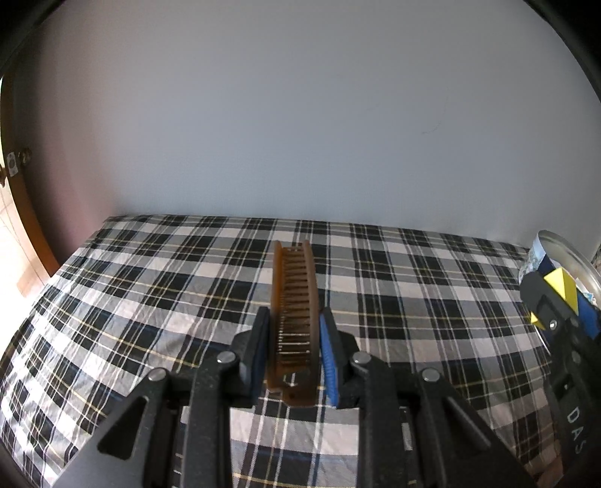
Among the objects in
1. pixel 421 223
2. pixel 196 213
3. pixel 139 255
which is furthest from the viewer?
pixel 196 213

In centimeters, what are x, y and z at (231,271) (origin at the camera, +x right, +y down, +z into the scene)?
(-6.3, 1.5, 22.3)

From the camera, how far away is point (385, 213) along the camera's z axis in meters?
0.289

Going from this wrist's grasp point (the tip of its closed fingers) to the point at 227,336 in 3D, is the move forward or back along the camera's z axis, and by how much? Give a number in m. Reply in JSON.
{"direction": "forward", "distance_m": 0.035}

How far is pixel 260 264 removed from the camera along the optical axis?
23.3cm

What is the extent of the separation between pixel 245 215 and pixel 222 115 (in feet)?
0.469

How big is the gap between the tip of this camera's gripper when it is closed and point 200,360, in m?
0.081

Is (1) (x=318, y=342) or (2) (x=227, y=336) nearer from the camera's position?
(1) (x=318, y=342)

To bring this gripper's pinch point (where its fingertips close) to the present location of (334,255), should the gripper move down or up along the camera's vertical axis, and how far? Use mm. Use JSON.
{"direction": "up", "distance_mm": 36}

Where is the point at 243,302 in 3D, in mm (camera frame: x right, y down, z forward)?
(-43, 40, 193)

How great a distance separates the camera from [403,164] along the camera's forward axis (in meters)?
0.247

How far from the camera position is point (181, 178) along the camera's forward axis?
29.0cm

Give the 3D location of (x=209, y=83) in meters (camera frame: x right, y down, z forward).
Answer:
(-0.103, -0.212, 0.208)

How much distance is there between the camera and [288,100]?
0.220 meters

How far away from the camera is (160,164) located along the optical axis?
0.278m

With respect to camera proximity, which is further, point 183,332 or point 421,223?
point 421,223

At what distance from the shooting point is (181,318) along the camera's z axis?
176 mm

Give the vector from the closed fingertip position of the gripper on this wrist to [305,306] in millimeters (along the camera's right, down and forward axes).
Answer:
(5, -14, -35)

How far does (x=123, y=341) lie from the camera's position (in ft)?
0.488

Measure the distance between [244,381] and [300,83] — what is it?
0.275 metres

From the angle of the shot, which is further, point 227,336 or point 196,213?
point 196,213

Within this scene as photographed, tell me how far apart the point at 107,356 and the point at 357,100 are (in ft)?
1.171

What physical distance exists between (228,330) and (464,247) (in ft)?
1.039

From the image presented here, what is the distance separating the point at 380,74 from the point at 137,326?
35.7 cm

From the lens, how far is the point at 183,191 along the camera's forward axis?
0.302m

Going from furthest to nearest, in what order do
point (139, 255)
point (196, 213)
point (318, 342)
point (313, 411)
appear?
point (196, 213)
point (139, 255)
point (313, 411)
point (318, 342)

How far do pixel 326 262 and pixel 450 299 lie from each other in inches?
5.46
